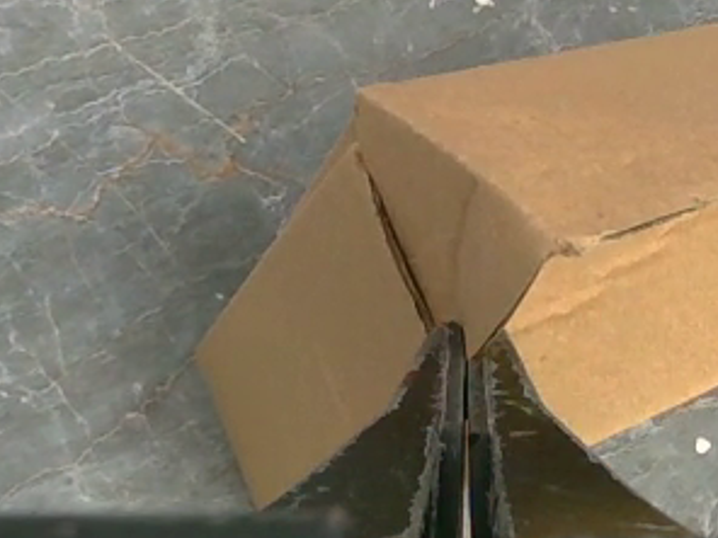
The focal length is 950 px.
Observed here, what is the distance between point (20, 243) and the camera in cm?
31.5

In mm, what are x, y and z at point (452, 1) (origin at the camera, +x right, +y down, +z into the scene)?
(38, -110, 386)

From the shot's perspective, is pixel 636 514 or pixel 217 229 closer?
pixel 636 514

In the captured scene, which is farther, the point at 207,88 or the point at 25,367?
the point at 207,88

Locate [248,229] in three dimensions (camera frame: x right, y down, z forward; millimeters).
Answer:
(-37, -14, 338)

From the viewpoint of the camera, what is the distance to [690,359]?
0.166 m

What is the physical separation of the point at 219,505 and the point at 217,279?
0.074 meters

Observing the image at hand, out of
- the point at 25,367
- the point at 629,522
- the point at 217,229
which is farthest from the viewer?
the point at 217,229

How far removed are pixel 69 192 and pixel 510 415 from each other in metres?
0.248

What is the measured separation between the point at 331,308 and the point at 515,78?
0.200ft

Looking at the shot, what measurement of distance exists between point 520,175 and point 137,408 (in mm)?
214

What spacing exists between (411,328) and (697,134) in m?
0.056

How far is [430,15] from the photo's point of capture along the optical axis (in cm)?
38.1

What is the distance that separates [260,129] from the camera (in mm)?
348

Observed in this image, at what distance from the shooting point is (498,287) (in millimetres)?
128

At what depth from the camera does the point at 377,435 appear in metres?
0.101

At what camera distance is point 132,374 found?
315 millimetres

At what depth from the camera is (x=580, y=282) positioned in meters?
0.163

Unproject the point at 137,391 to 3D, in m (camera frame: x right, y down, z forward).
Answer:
(-0.069, 0.039, 0.314)

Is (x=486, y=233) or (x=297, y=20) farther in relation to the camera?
(x=297, y=20)

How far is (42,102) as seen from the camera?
32.7 centimetres

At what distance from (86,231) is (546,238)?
235 millimetres

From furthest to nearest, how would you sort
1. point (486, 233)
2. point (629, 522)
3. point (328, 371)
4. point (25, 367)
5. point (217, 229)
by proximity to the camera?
point (217, 229) → point (25, 367) → point (328, 371) → point (486, 233) → point (629, 522)
